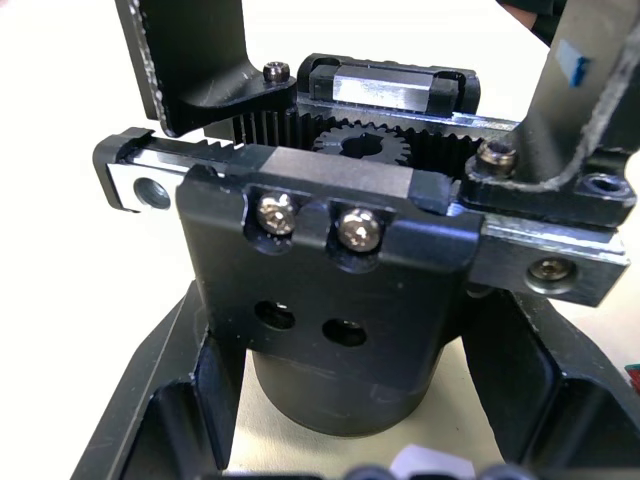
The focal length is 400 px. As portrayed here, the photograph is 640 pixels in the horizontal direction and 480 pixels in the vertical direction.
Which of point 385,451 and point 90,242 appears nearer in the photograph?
point 385,451

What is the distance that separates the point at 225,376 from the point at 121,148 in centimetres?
4.1

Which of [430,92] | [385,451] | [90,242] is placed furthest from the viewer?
[90,242]

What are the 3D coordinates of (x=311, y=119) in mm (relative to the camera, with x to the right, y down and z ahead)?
(-2, -22, 73)

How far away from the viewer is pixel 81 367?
0.101 m

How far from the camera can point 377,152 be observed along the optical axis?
2.57 inches

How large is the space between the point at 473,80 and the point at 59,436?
0.376ft

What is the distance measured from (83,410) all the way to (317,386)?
0.061 meters

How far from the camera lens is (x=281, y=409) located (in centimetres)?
8.7

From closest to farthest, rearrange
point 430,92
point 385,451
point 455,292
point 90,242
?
point 455,292 → point 430,92 → point 385,451 → point 90,242

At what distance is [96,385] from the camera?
97 mm

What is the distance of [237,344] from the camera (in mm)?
61

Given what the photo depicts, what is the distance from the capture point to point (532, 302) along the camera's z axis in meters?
0.067

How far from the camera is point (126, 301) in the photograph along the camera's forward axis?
116 millimetres

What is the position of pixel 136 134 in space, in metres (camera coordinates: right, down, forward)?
(-0.029, -0.016, 0.062)

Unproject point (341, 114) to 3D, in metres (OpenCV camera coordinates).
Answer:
(0.004, -0.022, 0.073)

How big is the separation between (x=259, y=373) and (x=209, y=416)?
0.080 ft

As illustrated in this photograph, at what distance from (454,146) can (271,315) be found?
0.134 feet

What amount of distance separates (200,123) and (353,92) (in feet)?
0.094

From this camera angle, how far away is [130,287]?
120 millimetres

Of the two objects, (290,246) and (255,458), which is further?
(255,458)

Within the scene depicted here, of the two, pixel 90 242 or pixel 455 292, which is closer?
pixel 455 292

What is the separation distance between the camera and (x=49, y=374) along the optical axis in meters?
0.099
